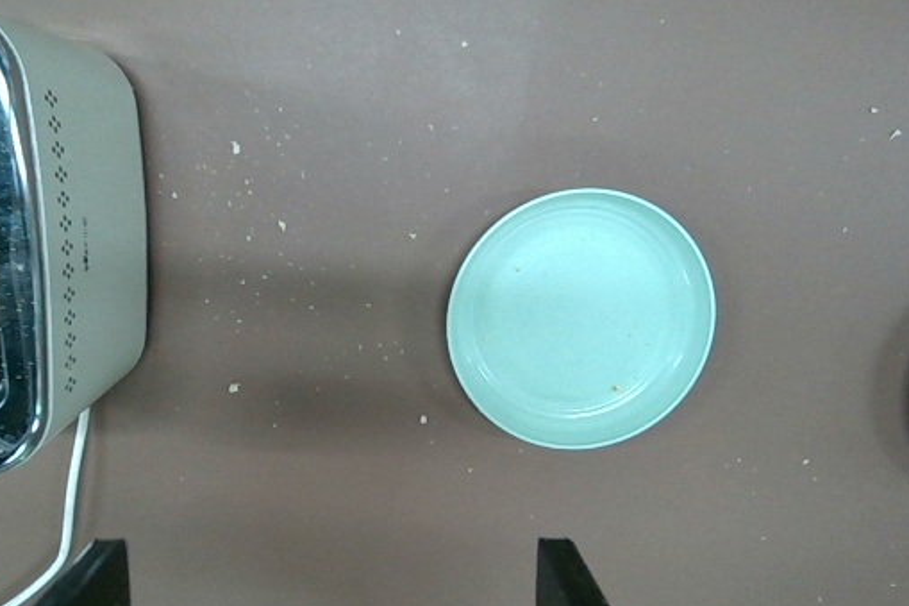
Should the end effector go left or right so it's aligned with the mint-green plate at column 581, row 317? Looks like right.
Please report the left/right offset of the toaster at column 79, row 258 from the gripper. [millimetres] 161 millimetres left.
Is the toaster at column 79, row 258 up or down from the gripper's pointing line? Move up.
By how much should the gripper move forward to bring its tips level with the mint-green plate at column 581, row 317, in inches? Looks like 14.5 inches.
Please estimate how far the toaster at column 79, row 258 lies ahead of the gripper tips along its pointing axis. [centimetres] 23.5 centimetres in the pointing direction.
